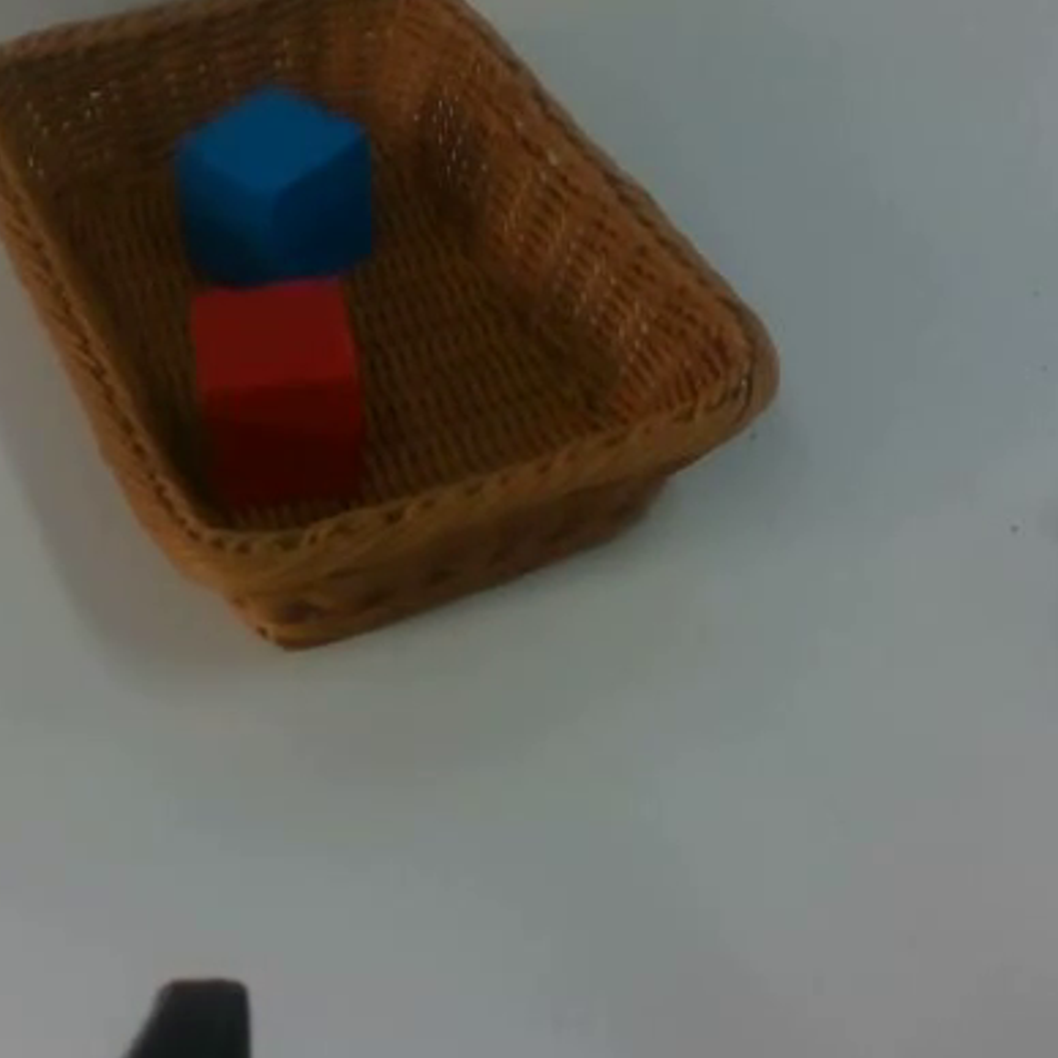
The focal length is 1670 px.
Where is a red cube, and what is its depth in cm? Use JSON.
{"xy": [276, 391], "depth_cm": 50.5}
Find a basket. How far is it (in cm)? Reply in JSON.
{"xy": [448, 554], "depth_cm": 49.2}
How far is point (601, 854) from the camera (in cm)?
46.4
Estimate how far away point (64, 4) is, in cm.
73.4
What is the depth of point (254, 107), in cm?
59.9
